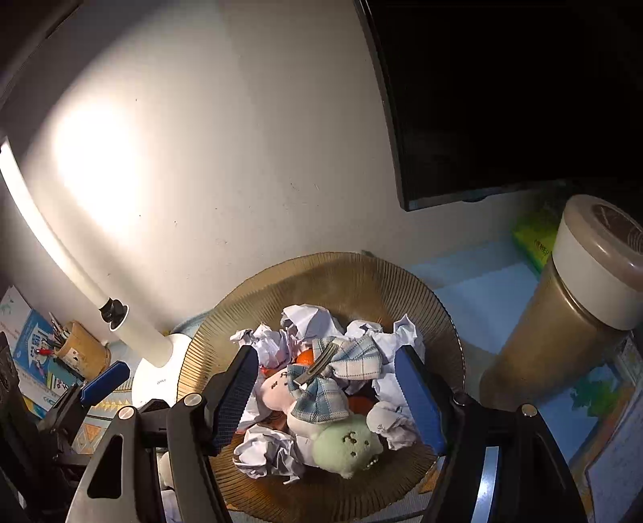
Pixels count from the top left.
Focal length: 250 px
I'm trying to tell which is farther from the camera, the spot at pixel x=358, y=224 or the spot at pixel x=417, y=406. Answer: the spot at pixel x=358, y=224
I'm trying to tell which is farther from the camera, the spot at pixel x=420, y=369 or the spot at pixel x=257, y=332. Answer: the spot at pixel x=257, y=332
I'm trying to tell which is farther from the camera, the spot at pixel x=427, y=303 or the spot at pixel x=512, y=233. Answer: the spot at pixel x=512, y=233
